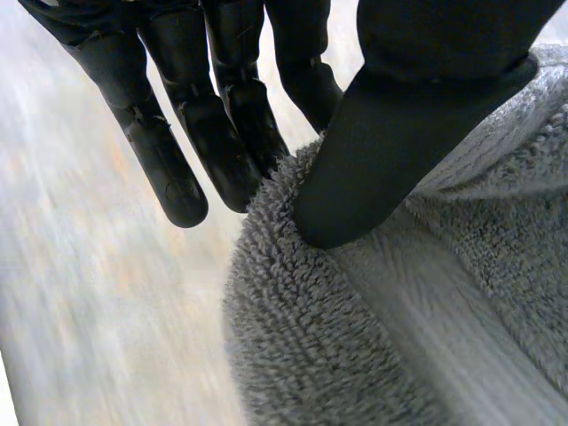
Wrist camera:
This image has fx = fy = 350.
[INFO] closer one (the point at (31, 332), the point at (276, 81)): the point at (31, 332)
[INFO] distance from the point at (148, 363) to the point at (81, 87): 17.7 in
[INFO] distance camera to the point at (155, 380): 19.4 in
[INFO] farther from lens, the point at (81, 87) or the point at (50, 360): the point at (81, 87)
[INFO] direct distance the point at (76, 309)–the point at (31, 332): 2.6 in
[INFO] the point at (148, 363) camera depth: 19.6 in
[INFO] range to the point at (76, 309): 19.7 in
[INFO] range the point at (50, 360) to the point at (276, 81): 21.7 in
